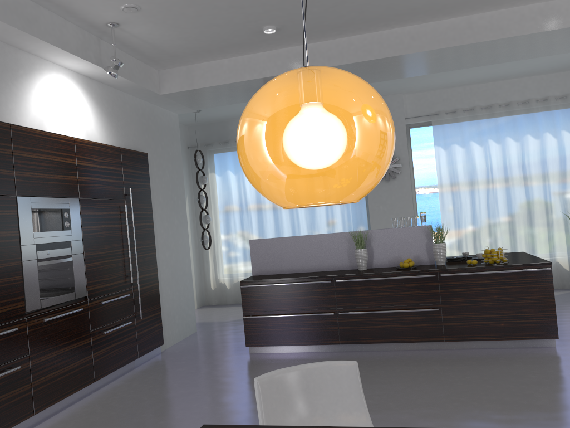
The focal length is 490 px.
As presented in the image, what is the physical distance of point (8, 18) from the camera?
383cm

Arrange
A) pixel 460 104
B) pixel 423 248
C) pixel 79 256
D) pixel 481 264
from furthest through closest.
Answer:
pixel 460 104 → pixel 423 248 → pixel 481 264 → pixel 79 256

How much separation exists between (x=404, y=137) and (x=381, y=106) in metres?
7.77

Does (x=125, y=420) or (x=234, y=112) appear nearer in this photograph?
(x=125, y=420)

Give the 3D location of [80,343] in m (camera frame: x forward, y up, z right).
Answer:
(4.65, -1.22, -1.93)

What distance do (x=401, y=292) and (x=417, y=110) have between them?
4.37 meters

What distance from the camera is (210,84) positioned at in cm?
598

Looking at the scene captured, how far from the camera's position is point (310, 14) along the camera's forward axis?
487 centimetres

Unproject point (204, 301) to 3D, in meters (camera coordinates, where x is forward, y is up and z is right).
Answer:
(9.58, -1.70, -1.57)

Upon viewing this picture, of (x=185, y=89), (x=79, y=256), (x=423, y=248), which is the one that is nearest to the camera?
(x=79, y=256)

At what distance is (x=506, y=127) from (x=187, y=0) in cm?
597

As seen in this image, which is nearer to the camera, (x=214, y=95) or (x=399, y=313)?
(x=399, y=313)

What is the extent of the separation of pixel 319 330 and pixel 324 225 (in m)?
3.60

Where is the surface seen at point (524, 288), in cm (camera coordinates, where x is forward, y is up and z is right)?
(497, -75, 241)

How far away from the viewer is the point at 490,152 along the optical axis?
8253mm

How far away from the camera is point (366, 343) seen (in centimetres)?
536

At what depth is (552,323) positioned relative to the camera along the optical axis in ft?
16.1

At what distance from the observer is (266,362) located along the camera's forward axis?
532cm

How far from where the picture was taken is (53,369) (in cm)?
429

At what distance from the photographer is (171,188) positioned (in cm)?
687

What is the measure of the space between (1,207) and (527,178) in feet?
24.7

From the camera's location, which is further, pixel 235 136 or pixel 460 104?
pixel 235 136

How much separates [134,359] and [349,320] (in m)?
2.42
